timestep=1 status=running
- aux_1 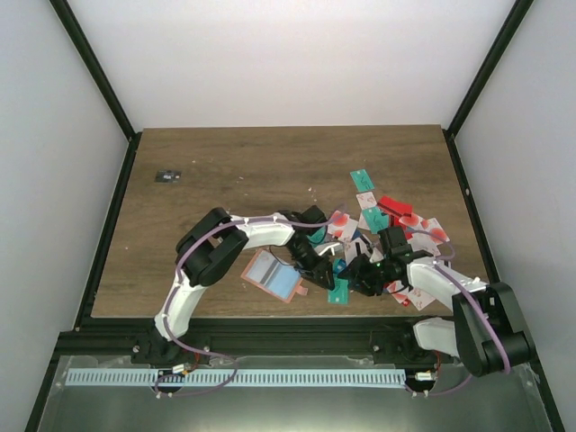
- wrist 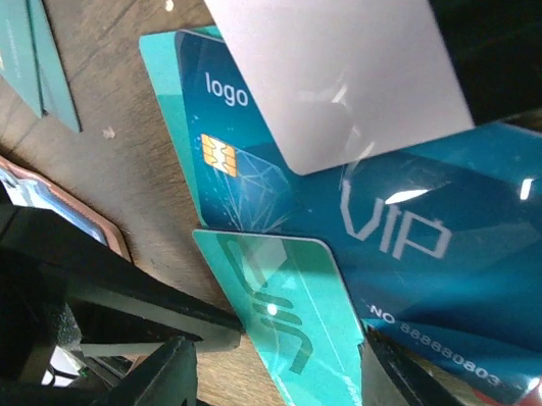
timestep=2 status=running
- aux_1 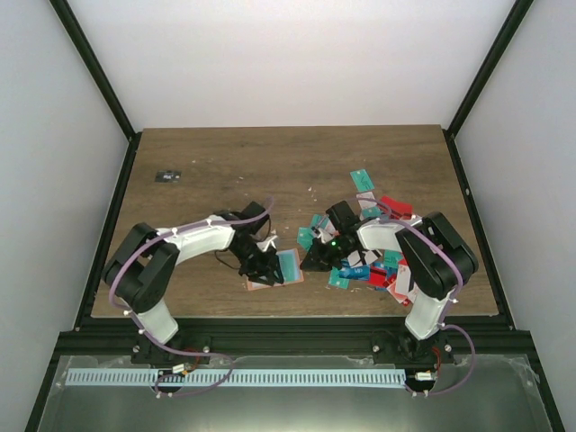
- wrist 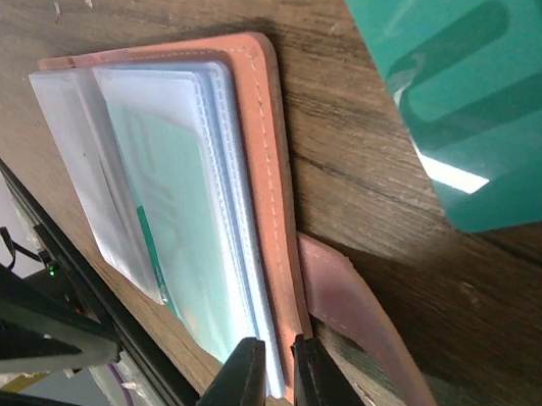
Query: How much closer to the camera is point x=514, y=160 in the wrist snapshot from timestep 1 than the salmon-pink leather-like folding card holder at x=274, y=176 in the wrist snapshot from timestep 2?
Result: 2.8 cm
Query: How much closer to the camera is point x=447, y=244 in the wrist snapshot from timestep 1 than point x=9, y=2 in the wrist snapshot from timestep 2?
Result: 12.9 cm
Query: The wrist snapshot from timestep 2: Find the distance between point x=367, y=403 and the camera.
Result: 9.6 cm
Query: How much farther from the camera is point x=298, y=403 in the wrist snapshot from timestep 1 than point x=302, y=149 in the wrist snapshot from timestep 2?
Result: 6.4 cm
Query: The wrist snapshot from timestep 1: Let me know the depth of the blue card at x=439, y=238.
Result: 6.5 cm
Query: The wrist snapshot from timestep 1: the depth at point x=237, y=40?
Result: 7.1 cm
